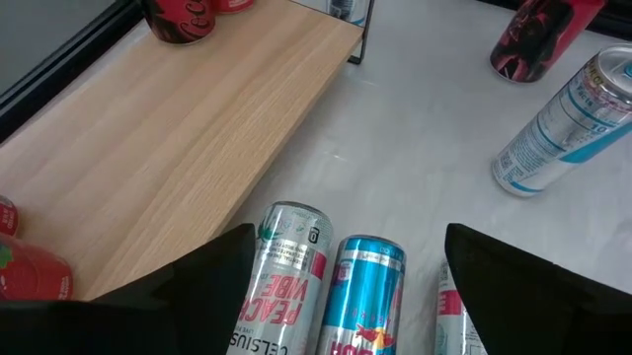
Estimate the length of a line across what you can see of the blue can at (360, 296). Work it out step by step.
Actual size ≈ 5.0 cm
Edges: (327, 293), (401, 301)
Size in the image = √((401 − 327)² + (301 − 293)²) = 74 px
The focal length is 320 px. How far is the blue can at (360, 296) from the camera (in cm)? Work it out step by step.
Depth = focal length × actual size / size in the image = 320 × 5.0 / 74 = 21.6 cm
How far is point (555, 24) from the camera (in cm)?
31.3
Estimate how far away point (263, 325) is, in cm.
19.1
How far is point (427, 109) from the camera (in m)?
0.36
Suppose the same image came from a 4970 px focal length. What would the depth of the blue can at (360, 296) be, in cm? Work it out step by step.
Depth = focal length × actual size / size in the image = 4970 × 5.0 / 74 = 335.8 cm
